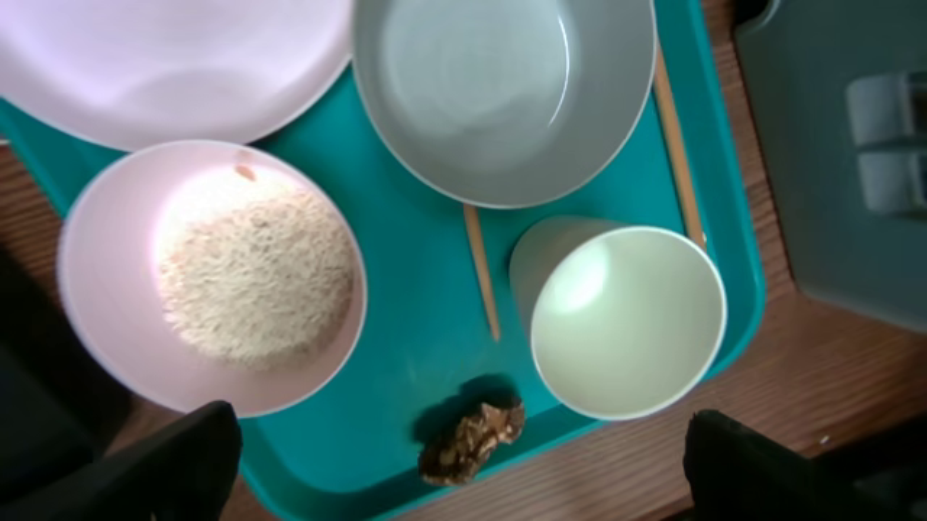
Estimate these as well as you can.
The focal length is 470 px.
**Would turning the camera right swing it away from or toward the rice?
A: away from B: toward**
A

**A hand reaching in from which edge of the photo is more likely to knock the rice, left or right?
A: left B: right**
A

**If the camera swivels sideways, in which direction, right or left, is the round pale plate at (139, 73) lost before it is ever centred?
A: left B: right**
B

